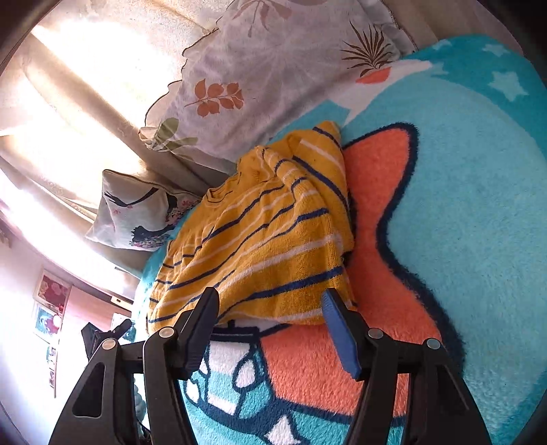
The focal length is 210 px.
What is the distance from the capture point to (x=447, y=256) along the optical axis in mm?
97

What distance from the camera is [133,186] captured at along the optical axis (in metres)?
0.394

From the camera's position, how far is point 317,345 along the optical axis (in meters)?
0.140

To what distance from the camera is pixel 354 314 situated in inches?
3.39

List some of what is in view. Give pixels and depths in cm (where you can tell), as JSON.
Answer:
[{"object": "leaf cushion", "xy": [274, 79], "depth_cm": 24.0}, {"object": "blanket", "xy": [462, 205]}]

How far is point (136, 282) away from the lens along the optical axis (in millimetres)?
1205

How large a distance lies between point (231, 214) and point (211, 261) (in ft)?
0.207

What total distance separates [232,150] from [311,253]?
304mm

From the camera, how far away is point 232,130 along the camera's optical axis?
32.4cm

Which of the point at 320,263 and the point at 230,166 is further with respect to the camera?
the point at 230,166

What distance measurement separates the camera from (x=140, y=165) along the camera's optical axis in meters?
0.447

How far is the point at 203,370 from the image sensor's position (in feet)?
0.713

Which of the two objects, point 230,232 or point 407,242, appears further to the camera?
point 230,232

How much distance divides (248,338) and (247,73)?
0.334 m

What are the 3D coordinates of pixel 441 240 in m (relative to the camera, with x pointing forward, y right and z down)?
(0.104, 0.113, 0.004)

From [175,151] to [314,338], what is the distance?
399 millimetres

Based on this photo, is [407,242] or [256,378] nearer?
[407,242]

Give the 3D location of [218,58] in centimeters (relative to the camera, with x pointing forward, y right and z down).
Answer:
(21.1, -7.3, -24.9)
